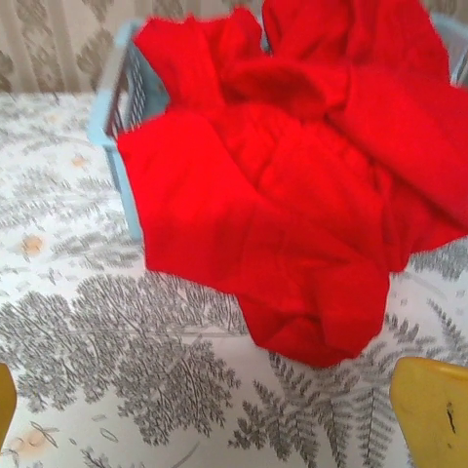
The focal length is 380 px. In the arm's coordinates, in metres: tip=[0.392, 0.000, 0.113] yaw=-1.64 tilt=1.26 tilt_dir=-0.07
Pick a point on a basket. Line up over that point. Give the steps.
Basket: at (118, 97)
Where the gripper would land: below the image
Gap right in the image ≈ -0.052 m
Gap up in the image ≈ 0.201 m
Image right, in the arm's axes = (cos(yaw), sin(yaw)) = (cos(-1.64), sin(-1.64)) = (-0.069, -0.998)
Image up, in the arm's axes = (-sin(yaw), cos(yaw)) = (0.998, -0.069)
Move = gap right × image right + gap up × image up = -0.052 × (-0.069, -0.998) + 0.201 × (0.998, -0.069) = (0.204, 0.038) m
Goal = tip + move = (0.392, 0.000) + (0.204, 0.038) = (0.596, 0.038) m
Distance to move = √(0.204² + 0.038²) = 0.208 m
Lined up before the move (within 0.02 m)? 0.208 ≥ 0.02, so no
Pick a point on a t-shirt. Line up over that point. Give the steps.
T-shirt: at (293, 185)
Where the gripper would land: below the image
Gap right in the image ≈ 0.047 m
Gap up in the image ≈ 0.111 m
Image right, in the arm's axes = (cos(yaw), sin(yaw)) = (cos(-1.64), sin(-1.64)) = (-0.069, -0.998)
Image up, in the arm's axes = (-sin(yaw), cos(yaw)) = (0.998, -0.069)
Move = gap right × image right + gap up × image up = 0.047 × (-0.069, -0.998) + 0.111 × (0.998, -0.069) = (0.108, -0.055) m
Goal = tip + move = (0.392, 0.000) + (0.108, -0.055) = (0.500, -0.055) m
Distance to move = √(0.108² + (-0.055)²) = 0.121 m
Lined up before the move (within 0.02 m)? 0.121 ≥ 0.02, so no
